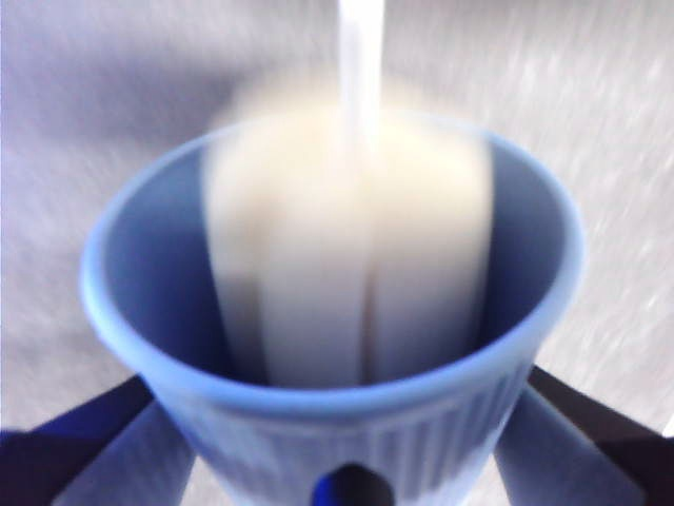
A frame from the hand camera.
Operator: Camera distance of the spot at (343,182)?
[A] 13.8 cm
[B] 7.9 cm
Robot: A
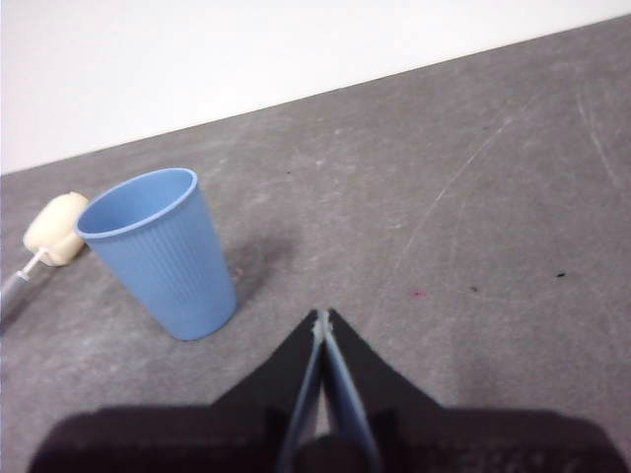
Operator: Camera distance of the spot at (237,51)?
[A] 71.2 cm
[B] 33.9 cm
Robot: A
